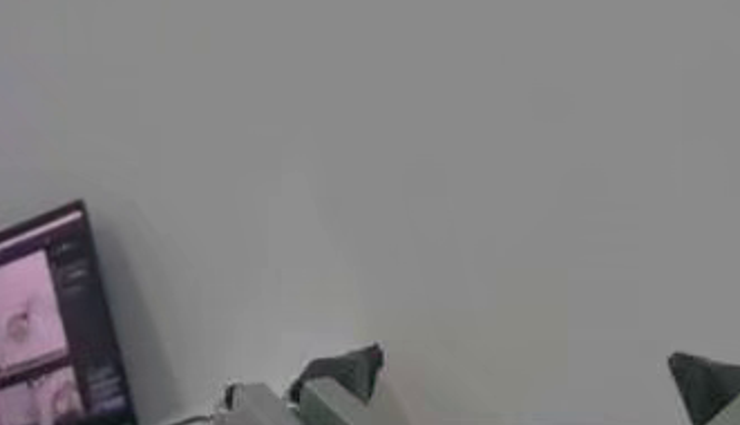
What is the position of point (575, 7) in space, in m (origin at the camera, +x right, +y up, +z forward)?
(0.192, 0.191, 0.659)

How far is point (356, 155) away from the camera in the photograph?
763 mm

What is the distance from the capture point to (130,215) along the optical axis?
0.87m

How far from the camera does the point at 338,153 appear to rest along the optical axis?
770mm

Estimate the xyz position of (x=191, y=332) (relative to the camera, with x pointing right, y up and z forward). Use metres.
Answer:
(-0.192, -0.131, 0.865)

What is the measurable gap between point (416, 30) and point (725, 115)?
0.31m

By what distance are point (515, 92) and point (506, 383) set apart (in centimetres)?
29.2

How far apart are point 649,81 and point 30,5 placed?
0.68m

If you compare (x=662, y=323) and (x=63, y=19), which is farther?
(x=63, y=19)

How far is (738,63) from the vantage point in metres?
0.61

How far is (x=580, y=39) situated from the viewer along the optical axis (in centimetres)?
66.2

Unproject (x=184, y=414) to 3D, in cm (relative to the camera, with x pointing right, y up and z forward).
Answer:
(-19.8, -22.1, 86.2)

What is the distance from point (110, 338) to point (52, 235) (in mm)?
132

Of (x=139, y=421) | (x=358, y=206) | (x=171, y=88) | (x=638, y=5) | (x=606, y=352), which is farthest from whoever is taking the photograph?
(x=139, y=421)

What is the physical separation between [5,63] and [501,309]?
626mm

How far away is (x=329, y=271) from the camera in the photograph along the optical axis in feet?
2.60

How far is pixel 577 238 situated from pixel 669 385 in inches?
6.63

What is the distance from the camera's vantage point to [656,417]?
68.7cm

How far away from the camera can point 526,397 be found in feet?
2.41

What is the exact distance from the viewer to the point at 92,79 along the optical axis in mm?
867

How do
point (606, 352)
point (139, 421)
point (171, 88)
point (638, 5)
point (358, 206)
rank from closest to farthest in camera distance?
point (638, 5) → point (606, 352) → point (358, 206) → point (171, 88) → point (139, 421)

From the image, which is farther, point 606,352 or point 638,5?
point 606,352

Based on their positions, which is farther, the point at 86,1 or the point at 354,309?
the point at 86,1
